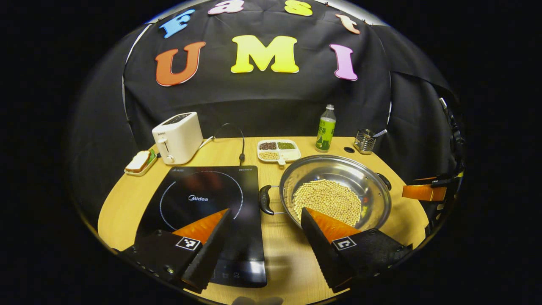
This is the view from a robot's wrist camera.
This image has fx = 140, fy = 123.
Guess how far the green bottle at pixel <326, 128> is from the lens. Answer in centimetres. 43.8 cm
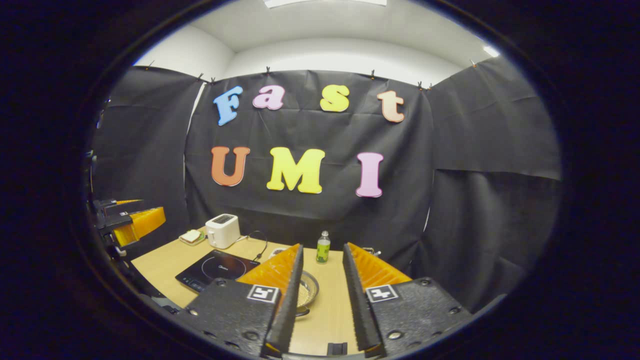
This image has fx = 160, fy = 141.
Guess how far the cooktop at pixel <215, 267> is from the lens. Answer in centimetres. 48.1 cm
